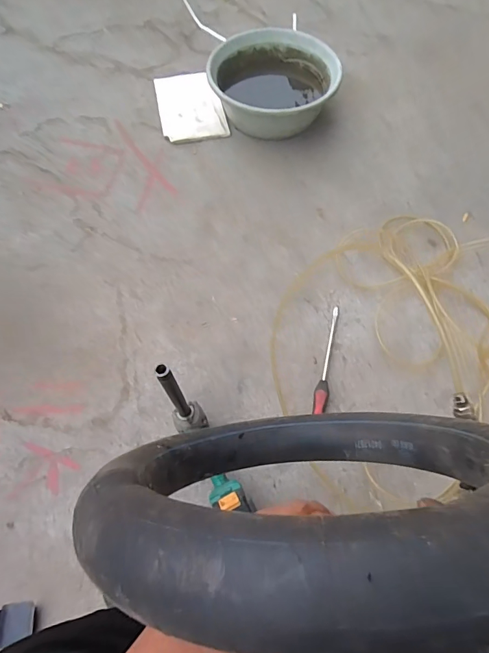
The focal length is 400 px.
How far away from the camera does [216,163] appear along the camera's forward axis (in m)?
1.132

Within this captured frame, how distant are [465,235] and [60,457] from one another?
108.3 centimetres

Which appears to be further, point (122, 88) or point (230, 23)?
point (230, 23)

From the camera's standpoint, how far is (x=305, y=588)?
152mm

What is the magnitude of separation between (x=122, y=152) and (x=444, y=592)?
123.8cm

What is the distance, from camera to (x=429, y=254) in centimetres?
98.9

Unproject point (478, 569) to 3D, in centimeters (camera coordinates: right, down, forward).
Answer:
(9.1, 9.4, 15.3)

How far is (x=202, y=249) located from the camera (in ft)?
3.306

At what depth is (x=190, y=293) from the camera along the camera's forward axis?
0.960m

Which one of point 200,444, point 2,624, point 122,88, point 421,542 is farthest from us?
point 122,88

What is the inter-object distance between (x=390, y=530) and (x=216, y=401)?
0.688 metres

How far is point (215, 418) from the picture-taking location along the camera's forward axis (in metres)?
0.819

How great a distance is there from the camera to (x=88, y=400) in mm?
844

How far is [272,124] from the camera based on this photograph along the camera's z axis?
42.03 inches

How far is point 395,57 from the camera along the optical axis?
131.5 cm

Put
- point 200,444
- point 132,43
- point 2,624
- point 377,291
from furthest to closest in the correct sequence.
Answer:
point 132,43, point 377,291, point 2,624, point 200,444

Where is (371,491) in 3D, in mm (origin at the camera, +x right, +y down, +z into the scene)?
(246, 317, 764)

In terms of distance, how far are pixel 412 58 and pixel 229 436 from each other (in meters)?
1.440

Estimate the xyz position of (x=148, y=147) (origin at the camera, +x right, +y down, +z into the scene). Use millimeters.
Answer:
(-278, -516, 1144)

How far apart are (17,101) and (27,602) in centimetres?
134.6

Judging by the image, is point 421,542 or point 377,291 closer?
point 421,542

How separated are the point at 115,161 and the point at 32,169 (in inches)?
9.28

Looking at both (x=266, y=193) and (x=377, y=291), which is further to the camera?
(x=266, y=193)
